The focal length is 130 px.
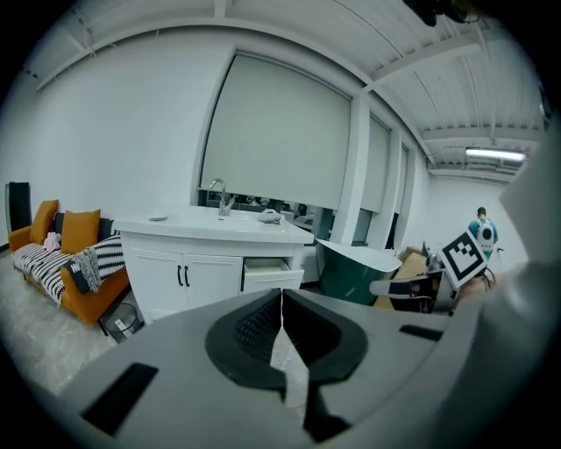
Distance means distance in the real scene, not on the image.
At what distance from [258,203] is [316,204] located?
683 millimetres

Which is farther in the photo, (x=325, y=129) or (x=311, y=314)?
(x=325, y=129)

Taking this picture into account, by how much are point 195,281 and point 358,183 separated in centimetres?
182.7

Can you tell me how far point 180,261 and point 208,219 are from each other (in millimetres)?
298

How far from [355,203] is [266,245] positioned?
1340 mm

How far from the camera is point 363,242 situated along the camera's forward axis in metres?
2.20

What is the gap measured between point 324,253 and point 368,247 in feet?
5.60

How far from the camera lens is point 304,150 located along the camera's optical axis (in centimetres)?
132.1

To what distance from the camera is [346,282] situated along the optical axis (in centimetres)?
93.5

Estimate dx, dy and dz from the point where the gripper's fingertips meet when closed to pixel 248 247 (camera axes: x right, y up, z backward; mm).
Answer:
(-169, -63, -545)

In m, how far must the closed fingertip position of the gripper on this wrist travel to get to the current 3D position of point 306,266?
1.40

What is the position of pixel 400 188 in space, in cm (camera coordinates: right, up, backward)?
(246.6, 75.9, -212.7)

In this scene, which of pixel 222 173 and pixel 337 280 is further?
pixel 222 173

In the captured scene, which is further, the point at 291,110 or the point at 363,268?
the point at 291,110

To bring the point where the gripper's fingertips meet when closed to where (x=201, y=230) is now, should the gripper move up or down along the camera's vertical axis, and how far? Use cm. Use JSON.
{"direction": "up", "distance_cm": 3.0}

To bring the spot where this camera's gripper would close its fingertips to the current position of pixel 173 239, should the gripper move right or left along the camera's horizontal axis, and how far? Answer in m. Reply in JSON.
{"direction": "left", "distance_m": 0.504}

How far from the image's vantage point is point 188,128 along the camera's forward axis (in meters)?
0.78

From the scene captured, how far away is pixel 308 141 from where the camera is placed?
51.64 inches

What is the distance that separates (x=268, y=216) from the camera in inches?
39.66

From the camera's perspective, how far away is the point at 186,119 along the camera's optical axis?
2.471 ft

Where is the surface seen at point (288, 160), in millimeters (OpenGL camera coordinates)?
(89, 675, -1293)

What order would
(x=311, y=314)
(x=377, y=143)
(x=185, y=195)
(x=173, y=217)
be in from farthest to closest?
(x=377, y=143) → (x=185, y=195) → (x=173, y=217) → (x=311, y=314)

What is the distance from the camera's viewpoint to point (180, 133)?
2.518 ft

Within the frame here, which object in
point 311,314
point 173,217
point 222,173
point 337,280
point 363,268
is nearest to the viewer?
point 311,314

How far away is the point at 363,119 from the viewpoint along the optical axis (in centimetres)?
131.0

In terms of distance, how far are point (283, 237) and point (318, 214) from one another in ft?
4.87

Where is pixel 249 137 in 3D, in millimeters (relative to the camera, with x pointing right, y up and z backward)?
(-296, 843, -1120)
